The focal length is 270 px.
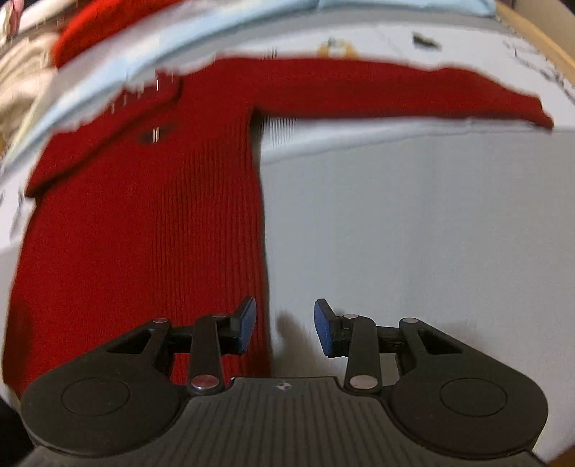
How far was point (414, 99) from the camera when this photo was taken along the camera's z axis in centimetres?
25.3

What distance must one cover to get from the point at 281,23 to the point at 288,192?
455 mm

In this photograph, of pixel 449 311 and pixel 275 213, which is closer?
pixel 449 311

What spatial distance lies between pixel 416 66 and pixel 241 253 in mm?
336

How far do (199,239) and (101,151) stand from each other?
291 mm

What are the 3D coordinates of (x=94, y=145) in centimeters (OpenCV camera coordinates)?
(-33.3, -16.5, 35.8)

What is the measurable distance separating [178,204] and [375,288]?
0.683 ft

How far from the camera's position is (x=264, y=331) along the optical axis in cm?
20.6

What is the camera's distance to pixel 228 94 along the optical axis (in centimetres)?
32.6

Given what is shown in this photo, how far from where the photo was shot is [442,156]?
0.784ft

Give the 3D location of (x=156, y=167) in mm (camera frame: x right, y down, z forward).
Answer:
(-161, -91, 298)

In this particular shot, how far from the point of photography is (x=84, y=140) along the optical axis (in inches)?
14.77

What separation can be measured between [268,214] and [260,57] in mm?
286

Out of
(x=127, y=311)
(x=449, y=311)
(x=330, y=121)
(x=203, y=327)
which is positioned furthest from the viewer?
(x=330, y=121)

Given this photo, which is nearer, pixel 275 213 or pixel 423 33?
pixel 275 213

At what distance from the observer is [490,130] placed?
0.239 metres

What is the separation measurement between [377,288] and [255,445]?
0.605 feet

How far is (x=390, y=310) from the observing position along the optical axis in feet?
0.642

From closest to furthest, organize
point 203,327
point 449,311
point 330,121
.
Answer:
point 203,327, point 449,311, point 330,121

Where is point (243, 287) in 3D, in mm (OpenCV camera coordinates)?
(-36, 40, 222)

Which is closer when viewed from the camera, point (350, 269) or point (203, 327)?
point (203, 327)

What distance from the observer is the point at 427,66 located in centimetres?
30.1

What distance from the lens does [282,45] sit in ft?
1.279
